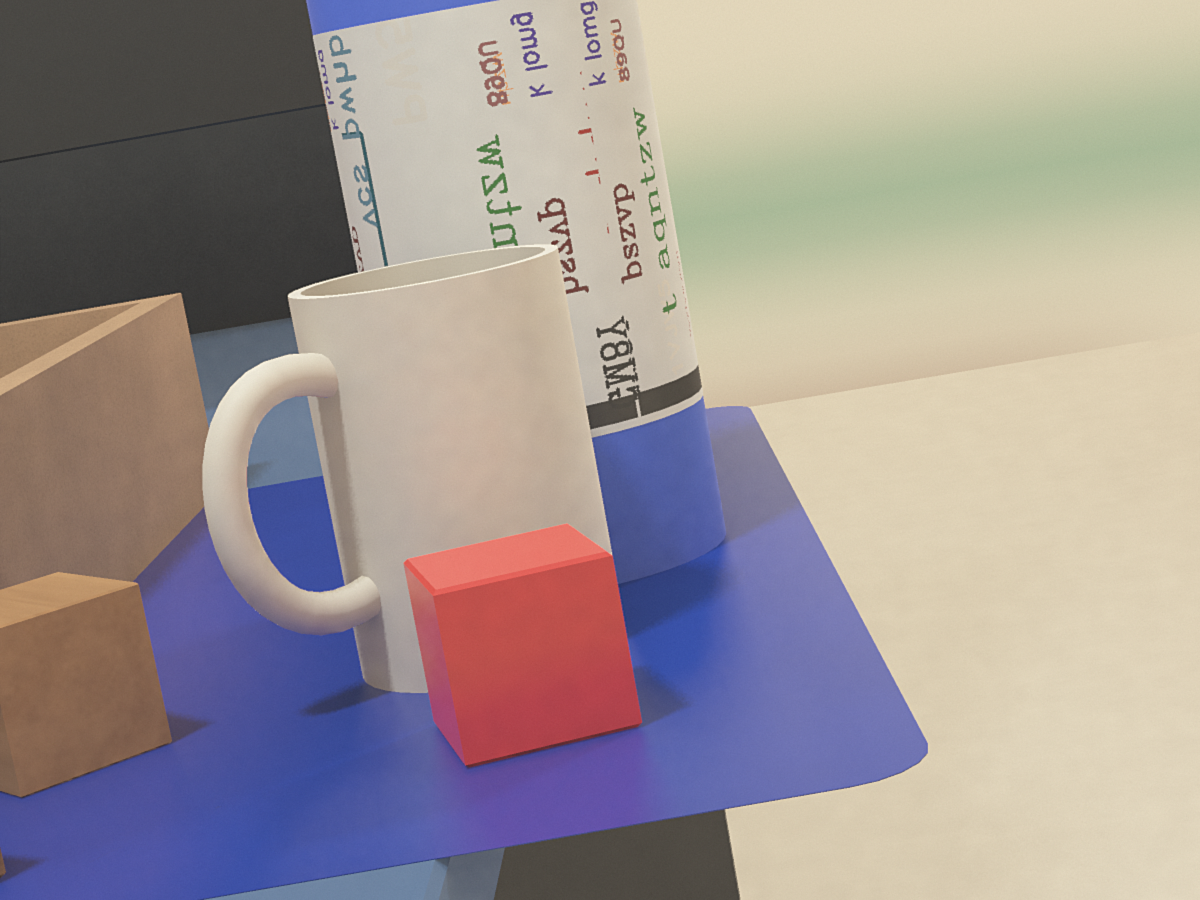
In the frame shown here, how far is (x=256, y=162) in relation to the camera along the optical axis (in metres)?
1.485

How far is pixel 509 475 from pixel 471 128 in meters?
0.108

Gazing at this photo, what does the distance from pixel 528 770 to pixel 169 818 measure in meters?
0.076

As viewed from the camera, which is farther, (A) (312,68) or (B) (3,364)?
(A) (312,68)

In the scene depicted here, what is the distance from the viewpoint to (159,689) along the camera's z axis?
55.3 cm

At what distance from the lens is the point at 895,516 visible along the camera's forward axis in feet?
12.573

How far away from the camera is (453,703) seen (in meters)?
0.493

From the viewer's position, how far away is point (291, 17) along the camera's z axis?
39.26 inches

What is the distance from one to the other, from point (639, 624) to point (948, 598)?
273.7 centimetres

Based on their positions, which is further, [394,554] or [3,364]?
[3,364]

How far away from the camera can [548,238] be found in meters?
0.618

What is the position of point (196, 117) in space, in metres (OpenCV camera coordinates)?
(-0.169, -0.140, 1.006)

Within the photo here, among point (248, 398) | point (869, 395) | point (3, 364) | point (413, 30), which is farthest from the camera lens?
point (869, 395)

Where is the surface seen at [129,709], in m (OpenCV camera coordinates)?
(-0.108, 0.059, 0.548)

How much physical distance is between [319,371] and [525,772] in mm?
115

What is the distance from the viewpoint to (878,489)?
4056 mm

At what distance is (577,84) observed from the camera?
618 millimetres

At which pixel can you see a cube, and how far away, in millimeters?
[523, 643], 494 millimeters
